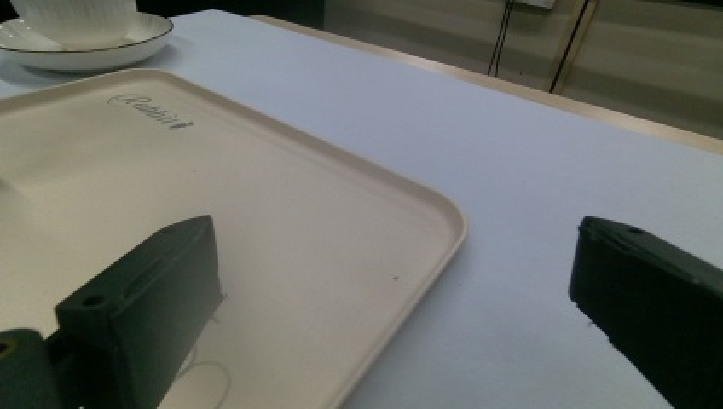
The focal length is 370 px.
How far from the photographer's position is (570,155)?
0.313m

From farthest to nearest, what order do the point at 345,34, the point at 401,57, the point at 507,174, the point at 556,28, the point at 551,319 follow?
the point at 345,34 → the point at 556,28 → the point at 401,57 → the point at 507,174 → the point at 551,319

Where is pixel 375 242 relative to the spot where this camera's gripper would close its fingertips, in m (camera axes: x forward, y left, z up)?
(0.106, 0.000, -0.016)

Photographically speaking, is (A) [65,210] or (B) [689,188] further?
(B) [689,188]

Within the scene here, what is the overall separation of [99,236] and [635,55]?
1.458m

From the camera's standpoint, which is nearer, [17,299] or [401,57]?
[17,299]

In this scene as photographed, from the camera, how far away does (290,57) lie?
46.3 cm

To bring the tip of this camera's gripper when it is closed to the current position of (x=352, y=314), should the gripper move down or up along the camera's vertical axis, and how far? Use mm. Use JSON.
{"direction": "down", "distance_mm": 47}

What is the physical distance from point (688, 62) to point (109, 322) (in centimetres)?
149.8

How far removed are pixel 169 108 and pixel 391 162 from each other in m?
0.210

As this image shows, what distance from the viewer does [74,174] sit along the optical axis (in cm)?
25.2

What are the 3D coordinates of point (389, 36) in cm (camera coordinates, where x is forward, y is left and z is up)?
(155.5, -12.1, 70.5)

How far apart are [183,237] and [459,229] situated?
17.5cm

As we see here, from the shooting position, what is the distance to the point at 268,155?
283mm

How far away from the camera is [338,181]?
0.262 metres

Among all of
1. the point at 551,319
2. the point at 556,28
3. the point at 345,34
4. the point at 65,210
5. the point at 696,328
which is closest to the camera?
the point at 696,328

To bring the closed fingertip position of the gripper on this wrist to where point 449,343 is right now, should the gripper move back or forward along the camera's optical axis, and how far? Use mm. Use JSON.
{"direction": "forward", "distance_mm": 61}

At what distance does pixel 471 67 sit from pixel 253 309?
4.756 feet

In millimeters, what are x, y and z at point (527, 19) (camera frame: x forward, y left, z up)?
(1252, -567, 628)

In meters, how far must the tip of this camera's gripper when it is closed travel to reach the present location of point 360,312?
0.083

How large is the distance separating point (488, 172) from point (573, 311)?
12.5 centimetres

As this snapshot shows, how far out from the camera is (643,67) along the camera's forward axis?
3.771 ft

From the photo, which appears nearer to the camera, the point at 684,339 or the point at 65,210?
the point at 684,339

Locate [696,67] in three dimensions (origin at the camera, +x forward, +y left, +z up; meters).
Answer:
(1.076, -0.979, 0.400)

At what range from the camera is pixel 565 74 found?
4.218ft

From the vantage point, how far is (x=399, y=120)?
13.61 inches

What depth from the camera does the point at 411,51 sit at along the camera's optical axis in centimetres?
152.9
